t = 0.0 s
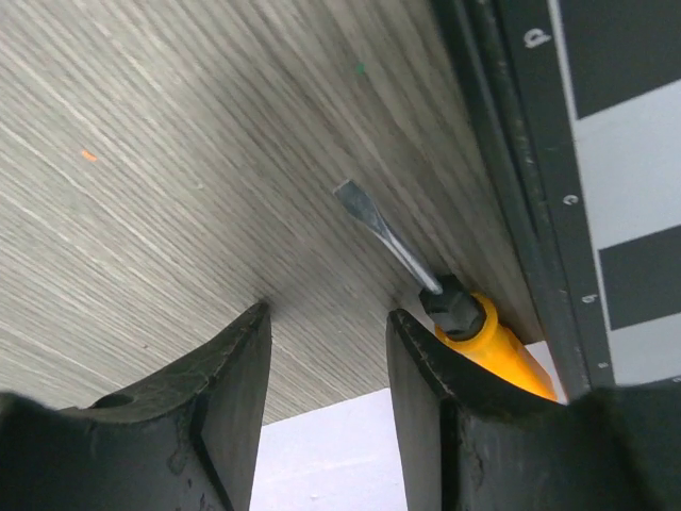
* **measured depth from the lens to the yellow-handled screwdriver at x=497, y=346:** 5.4 inches
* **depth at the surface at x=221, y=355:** 3.9 inches
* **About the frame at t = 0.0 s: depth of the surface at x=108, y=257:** 5.1 inches
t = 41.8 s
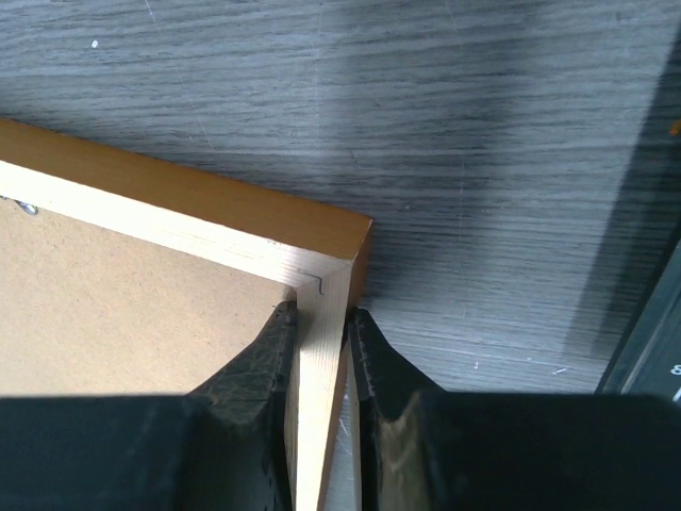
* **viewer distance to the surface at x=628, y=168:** 3.9 inches
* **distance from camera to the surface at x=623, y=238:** 4.3 inches
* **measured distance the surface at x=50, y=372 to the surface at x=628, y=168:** 11.5 inches
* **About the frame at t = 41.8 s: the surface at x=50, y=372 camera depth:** 10.3 inches
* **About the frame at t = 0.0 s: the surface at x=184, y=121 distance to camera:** 3.9 inches
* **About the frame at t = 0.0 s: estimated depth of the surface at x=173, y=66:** 3.6 inches
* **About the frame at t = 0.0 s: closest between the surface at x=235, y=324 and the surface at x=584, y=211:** the surface at x=584, y=211
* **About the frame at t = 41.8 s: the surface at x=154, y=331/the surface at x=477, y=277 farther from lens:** the surface at x=154, y=331
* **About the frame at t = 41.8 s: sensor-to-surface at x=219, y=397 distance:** 3.0 inches
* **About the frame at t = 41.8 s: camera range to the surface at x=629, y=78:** 3.5 inches
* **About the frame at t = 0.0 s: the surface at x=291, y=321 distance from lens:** 6.0 inches
